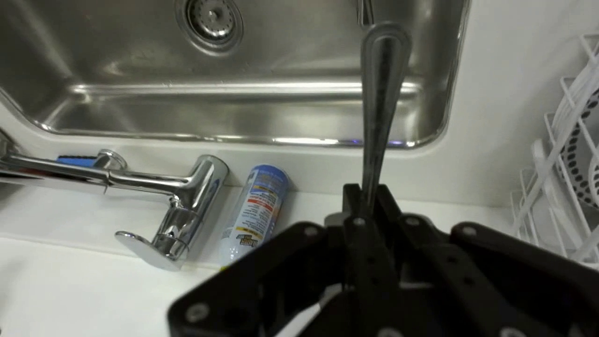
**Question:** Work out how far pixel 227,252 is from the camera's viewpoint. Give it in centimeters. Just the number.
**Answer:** 45.4

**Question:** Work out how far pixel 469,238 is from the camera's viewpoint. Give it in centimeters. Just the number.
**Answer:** 11.6

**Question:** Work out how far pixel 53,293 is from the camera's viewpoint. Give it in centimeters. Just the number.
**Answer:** 53.3

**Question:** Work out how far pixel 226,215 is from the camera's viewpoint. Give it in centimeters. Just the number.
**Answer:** 56.9

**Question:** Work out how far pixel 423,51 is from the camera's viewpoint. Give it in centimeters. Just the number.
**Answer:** 47.3

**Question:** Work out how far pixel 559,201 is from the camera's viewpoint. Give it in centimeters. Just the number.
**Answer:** 33.5

